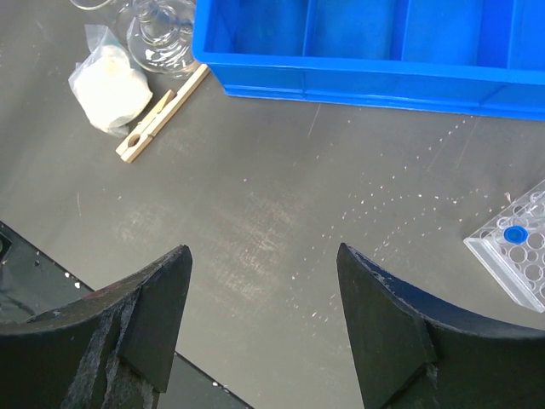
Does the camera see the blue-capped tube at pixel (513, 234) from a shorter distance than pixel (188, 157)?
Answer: Yes
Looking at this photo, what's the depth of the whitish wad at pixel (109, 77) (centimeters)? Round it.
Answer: 33 cm
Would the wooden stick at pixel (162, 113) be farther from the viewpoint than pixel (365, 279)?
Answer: Yes
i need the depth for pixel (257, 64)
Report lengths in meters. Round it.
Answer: 0.27 m
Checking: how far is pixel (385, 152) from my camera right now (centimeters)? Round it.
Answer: 33 cm
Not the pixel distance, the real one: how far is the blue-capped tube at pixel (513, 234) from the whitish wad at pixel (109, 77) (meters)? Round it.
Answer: 0.38 m
